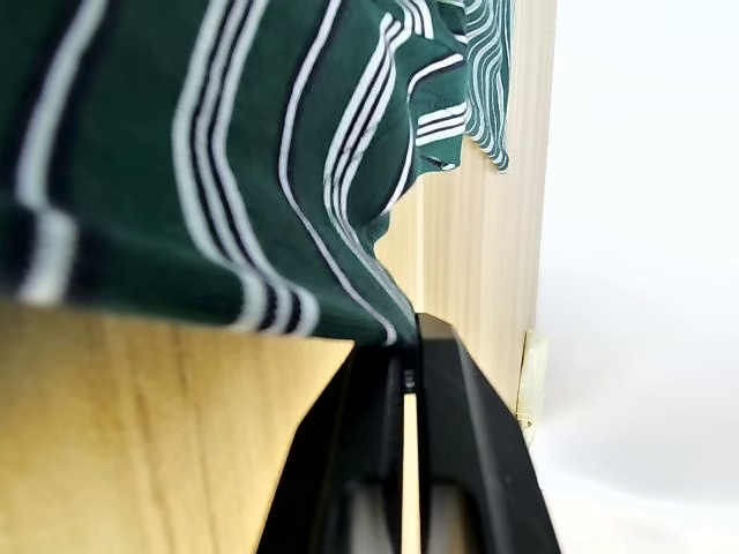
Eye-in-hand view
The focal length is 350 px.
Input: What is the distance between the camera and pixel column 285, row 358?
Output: 4.4 in.
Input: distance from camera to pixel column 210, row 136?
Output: 3.4 in.
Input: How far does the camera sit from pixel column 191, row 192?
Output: 3.2 in.
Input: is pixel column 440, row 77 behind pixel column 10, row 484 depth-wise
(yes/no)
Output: Yes.
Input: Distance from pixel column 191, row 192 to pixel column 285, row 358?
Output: 2.2 in.
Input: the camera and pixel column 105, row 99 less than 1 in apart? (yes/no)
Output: No.
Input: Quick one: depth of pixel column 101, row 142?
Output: 2.6 in.
